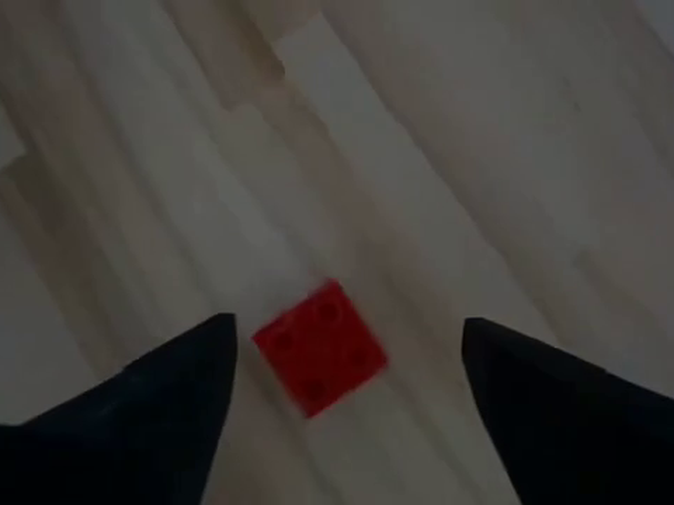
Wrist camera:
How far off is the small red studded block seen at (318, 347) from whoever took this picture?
It's 14.3 cm away.
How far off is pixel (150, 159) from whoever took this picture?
It's 16.2 cm away.
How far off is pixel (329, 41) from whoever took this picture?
It's 16.5 cm away.
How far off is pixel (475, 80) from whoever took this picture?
It's 16.4 cm away.
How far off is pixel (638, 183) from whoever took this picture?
It's 16.2 cm away.
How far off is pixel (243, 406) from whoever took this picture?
It's 15.6 cm away.
